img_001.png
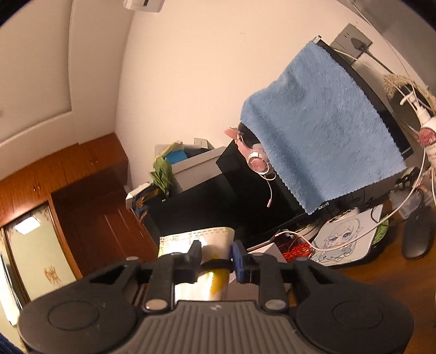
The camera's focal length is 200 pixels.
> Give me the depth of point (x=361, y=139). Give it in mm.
368mm
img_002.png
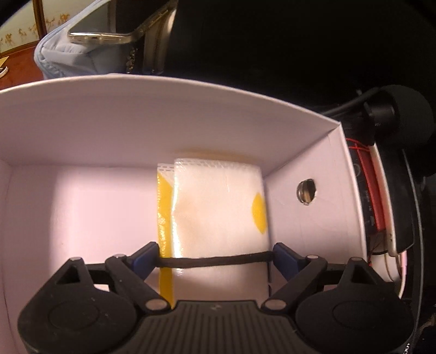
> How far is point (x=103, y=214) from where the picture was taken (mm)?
172mm
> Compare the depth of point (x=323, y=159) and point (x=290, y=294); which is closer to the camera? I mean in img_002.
point (x=290, y=294)
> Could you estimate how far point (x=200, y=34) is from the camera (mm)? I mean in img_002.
159mm
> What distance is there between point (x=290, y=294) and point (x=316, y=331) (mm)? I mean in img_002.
19mm
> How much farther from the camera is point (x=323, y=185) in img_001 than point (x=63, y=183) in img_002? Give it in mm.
331mm
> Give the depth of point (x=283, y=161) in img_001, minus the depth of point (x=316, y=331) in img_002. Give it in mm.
474mm
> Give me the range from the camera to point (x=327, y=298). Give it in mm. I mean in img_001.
55mm
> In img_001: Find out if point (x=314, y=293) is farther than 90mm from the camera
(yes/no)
no
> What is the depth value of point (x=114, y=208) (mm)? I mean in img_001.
2511mm
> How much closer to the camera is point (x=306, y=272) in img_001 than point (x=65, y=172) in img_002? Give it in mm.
90mm
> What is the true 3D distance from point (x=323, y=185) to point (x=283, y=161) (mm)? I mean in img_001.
130mm
